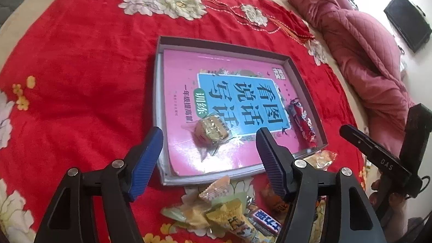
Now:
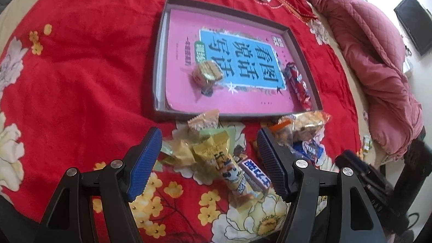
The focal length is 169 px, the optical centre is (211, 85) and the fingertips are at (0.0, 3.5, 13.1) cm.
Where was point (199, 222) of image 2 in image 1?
out of view
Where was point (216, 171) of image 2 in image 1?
[230, 231]
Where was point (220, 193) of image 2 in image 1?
[233, 242]
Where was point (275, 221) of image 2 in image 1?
out of view
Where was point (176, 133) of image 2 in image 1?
[186, 198]
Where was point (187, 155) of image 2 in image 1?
[200, 222]
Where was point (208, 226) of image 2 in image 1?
out of view
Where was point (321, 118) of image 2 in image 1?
[328, 159]
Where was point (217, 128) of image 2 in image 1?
[229, 192]
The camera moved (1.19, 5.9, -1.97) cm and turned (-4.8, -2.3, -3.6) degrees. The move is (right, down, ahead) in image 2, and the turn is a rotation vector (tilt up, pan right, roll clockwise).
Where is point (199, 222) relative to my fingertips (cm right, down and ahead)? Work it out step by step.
In image 1: out of view, so can't triangulate
Depth by eye ≈ 15.1 cm
Right of the camera ≈ -1.4 cm
Down from the camera ≈ 16.0 cm
Offset = (right, down, depth) − fingertips = (-1.4, 16.0, 15.1) − (0.0, 3.5, 13.1) = (-1.4, 12.5, 2.0) cm
Would the fingertips close on that exact spot? no
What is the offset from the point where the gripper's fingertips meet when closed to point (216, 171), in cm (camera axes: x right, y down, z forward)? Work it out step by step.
In image 1: (230, 231)
Lens distortion: too large to triangulate
Depth by eye ≈ 16.8 cm
Right of the camera ≈ 0.6 cm
Down from the camera ≈ 9.3 cm
Offset = (right, down, depth) − fingertips = (0.6, 9.3, 16.8) − (0.0, 3.5, 13.1) = (0.6, 5.8, 3.7) cm
Would the fingertips close on that exact spot? no
